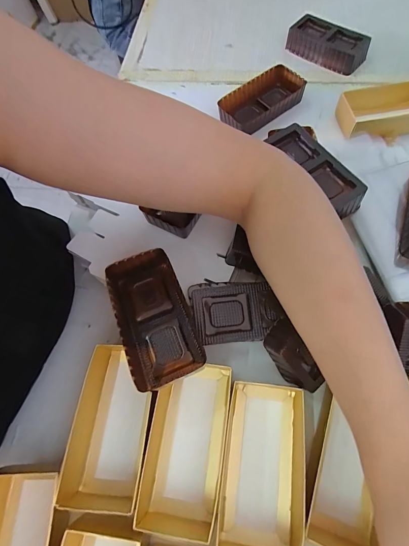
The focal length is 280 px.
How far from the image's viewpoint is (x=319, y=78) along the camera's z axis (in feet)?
1.344

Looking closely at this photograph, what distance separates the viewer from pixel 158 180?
19.1 centimetres

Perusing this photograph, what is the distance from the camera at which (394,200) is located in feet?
0.922

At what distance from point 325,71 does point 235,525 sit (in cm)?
54.6

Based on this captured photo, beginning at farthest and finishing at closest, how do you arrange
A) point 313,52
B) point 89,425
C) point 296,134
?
1. point 313,52
2. point 296,134
3. point 89,425

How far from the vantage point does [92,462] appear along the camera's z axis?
251mm

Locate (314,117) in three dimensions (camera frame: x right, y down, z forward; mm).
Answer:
(151, -211, 374)

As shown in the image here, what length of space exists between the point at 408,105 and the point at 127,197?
1.300 ft

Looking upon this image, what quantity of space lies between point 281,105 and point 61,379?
40.5 cm

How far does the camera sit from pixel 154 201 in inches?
8.16

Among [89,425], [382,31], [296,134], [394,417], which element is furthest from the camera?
[382,31]

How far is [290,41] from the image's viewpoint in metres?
0.423

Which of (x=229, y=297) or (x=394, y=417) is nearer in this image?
(x=394, y=417)

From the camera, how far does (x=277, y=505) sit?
0.736ft

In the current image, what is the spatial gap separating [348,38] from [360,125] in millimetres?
150

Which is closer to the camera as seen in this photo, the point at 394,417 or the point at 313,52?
the point at 394,417

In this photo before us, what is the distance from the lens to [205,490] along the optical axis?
9.16 inches

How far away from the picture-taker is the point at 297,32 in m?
0.394

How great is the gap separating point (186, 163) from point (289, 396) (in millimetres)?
208

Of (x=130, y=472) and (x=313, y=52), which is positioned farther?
(x=313, y=52)

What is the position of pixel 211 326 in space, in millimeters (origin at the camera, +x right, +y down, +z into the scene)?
(7, 47, 252)

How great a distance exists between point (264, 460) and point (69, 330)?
0.727 ft

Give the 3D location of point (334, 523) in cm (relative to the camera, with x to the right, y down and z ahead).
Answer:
(10.1, 19.4, 21.7)
